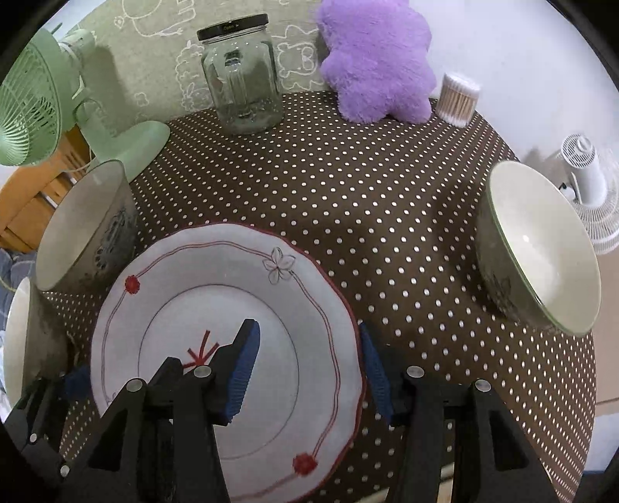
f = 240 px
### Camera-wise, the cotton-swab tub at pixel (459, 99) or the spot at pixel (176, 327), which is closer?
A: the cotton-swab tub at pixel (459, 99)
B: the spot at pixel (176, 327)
B: the spot at pixel (176, 327)

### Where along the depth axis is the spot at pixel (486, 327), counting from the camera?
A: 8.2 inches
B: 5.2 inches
B: 5.2 inches

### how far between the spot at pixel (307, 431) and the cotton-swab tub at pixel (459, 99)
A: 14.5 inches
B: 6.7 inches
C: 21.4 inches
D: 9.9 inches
A: 14.5 inches

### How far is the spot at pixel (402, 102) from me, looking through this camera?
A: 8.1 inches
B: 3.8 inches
A: 8.1 inches

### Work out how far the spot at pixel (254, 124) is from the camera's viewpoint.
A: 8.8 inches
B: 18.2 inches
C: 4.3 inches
A: 8.8 inches

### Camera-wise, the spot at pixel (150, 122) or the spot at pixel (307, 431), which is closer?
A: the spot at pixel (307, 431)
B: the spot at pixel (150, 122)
A: the spot at pixel (307, 431)

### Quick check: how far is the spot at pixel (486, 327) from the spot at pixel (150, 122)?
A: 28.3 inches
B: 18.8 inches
B: 18.8 inches

